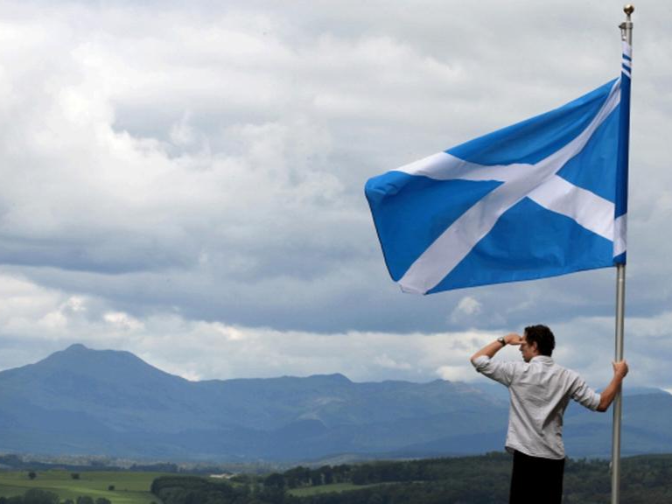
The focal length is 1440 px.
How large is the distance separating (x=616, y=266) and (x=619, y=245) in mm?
295

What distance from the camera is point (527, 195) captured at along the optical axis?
70.3 ft

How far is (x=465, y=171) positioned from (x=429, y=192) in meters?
0.63

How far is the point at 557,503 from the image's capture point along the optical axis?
1784 centimetres

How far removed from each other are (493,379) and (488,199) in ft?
16.1

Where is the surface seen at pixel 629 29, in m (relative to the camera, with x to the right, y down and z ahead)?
(4.08, -3.09, 20.13)

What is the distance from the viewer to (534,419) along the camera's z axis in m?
17.6

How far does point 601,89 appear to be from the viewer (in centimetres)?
2110

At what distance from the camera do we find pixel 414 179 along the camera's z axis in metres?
21.6

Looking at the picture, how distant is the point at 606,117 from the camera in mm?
21004

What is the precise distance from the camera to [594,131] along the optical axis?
21.1m

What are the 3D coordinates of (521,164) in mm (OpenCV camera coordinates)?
(2754, -1309, 21532)

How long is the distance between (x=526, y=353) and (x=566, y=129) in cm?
487

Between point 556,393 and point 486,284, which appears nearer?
point 556,393

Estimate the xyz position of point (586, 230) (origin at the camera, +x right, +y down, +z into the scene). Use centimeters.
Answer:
(358, -31, 2070)

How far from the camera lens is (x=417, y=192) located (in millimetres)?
21648

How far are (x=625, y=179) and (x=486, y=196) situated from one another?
7.19 feet

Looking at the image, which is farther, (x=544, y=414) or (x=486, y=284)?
(x=486, y=284)

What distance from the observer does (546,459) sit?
1762 cm

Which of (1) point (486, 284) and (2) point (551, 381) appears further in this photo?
(1) point (486, 284)

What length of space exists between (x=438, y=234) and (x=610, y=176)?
266cm
